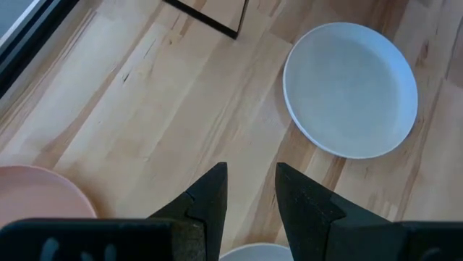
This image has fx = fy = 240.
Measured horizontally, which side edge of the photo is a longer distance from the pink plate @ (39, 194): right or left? right
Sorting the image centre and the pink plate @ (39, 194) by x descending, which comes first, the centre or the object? the centre
